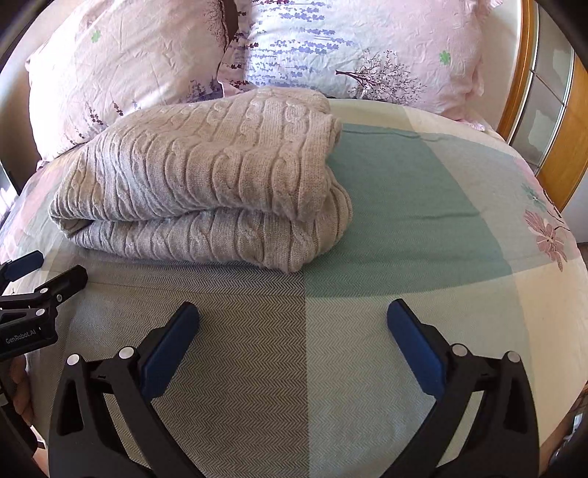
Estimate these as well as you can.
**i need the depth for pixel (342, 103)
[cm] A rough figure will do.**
About 29 cm.

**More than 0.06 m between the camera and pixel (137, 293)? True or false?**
true

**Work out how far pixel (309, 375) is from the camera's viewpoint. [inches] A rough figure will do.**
Pixel (309, 375) sits about 4 in away.

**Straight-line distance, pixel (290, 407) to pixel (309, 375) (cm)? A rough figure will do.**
Estimated: 2 cm.

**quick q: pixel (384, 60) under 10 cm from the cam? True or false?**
false

